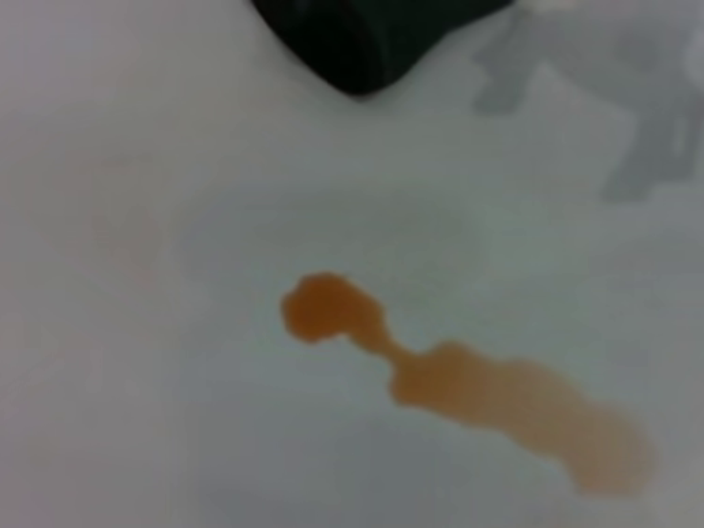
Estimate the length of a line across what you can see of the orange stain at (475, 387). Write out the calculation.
True span ~ 13.3 cm
Edge pixels: (286, 296), (651, 472)
Apparent span = sqrt((651 - 286)**2 + (472 - 296)**2) = 405 px
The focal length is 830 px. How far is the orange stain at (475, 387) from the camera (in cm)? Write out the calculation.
Distance = focal length * true span / apparent span = 830 * 13.3 / 405 = 27.3 cm
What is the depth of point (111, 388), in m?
0.264
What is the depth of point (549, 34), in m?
0.372
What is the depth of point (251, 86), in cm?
34.1
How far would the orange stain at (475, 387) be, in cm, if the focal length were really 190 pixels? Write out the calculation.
Distance = focal length * true span / apparent span = 190 * 13.3 / 405 = 6.2 cm
